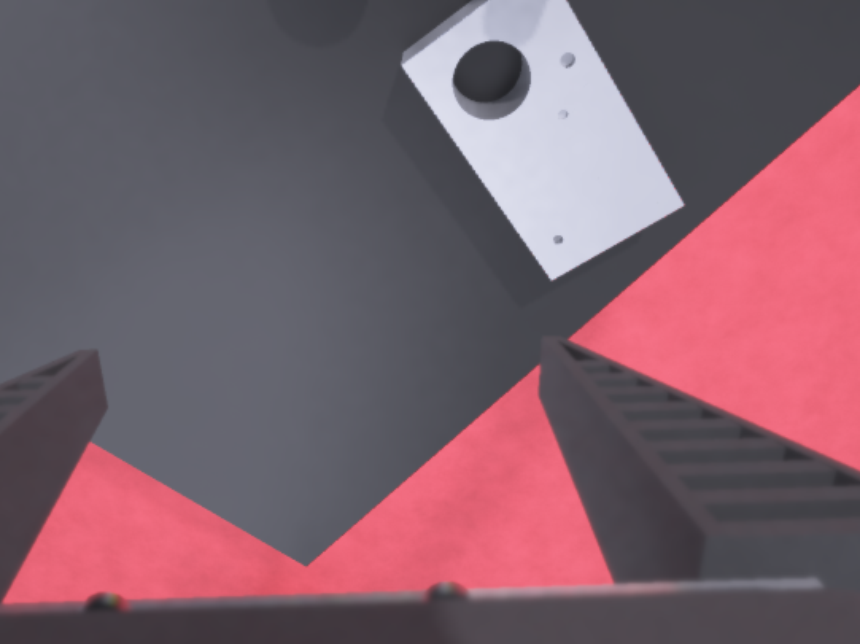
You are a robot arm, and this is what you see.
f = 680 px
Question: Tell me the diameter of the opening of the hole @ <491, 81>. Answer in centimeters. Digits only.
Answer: 4.6

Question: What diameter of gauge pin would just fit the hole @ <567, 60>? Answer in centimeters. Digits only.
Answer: 0.9

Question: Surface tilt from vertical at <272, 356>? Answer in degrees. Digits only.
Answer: 90

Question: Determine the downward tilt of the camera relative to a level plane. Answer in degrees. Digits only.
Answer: 59

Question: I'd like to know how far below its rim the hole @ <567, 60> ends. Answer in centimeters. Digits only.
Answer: 0.7

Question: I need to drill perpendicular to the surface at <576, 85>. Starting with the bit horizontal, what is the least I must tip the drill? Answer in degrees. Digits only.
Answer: 90

